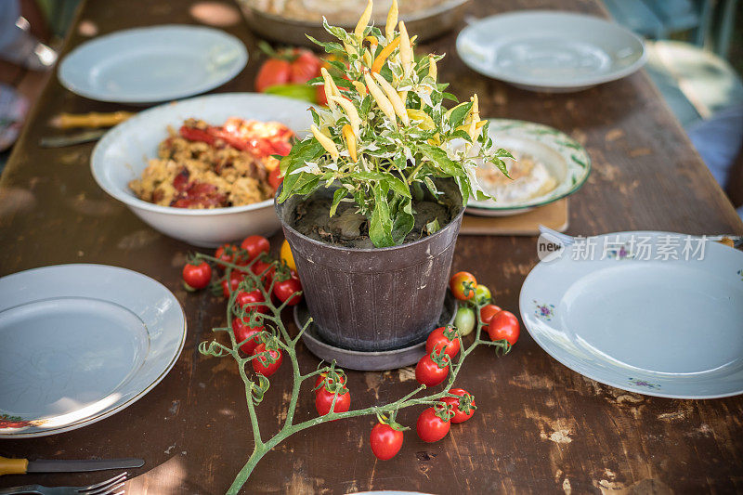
Query: Counting whichever dimension is longest, which is bigger, the plant saucer near (367, 356) or the yellow chili pepper near (405, 50)?
Result: The plant saucer.
Query: Actual length of the empty white plate near (152, 64), please.
Result: 0.271 meters.
Query: Could you estimate how far the plate with dip near (530, 169) is from the camera?
Result: 1.083 meters.
